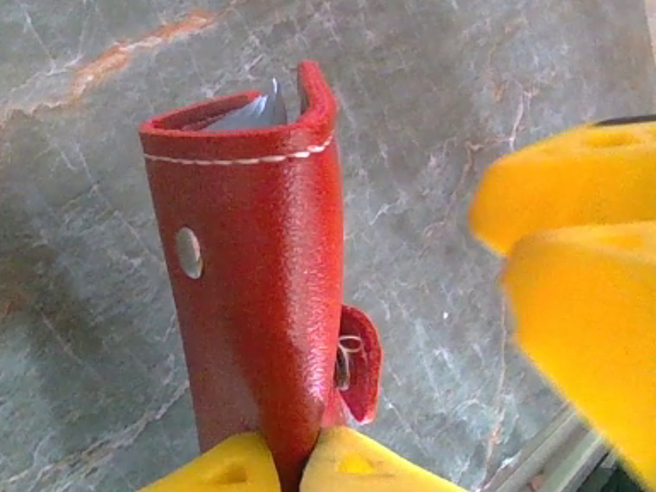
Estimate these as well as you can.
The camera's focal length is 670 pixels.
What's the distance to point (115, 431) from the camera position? It's 15.8 centimetres away.
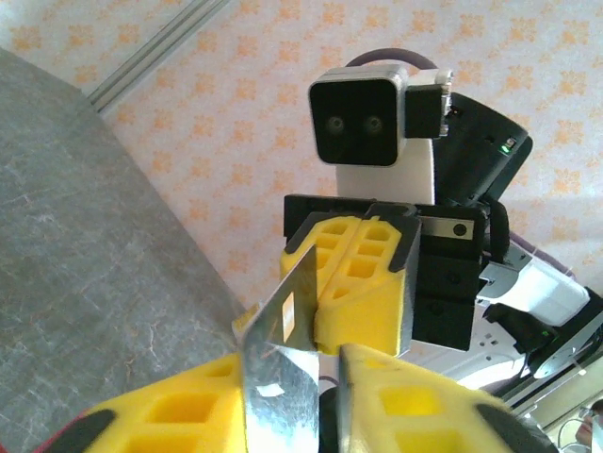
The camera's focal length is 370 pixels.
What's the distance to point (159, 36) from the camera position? It's 80.6 centimetres away.
